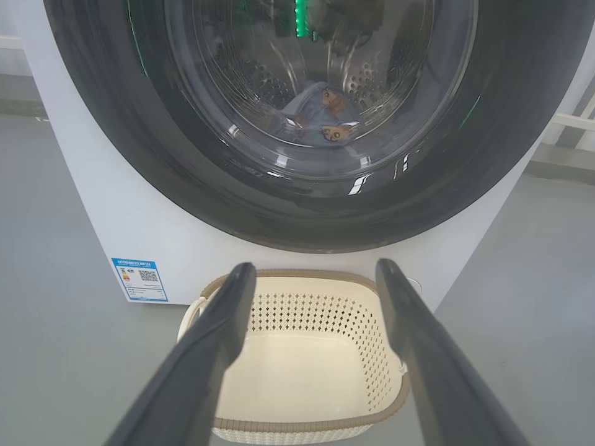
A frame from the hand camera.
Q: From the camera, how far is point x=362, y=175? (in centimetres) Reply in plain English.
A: It's about 35.4 cm away.
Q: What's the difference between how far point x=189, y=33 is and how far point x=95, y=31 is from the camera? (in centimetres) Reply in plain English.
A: Around 4.0 cm, I think.
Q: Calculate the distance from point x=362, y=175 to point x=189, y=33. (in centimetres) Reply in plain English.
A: That's roughly 23.6 cm.
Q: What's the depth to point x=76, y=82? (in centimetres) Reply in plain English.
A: About 28.8 cm from the camera.
